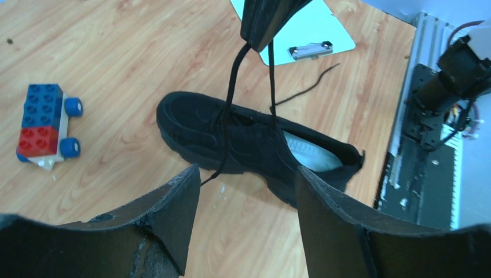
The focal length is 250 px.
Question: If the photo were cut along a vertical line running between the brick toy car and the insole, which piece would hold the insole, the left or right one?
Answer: right

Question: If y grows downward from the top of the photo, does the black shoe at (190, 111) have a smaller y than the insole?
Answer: yes

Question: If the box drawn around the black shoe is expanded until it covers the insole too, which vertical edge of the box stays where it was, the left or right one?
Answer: left

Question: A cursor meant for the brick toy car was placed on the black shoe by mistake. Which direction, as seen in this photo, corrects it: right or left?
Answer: left

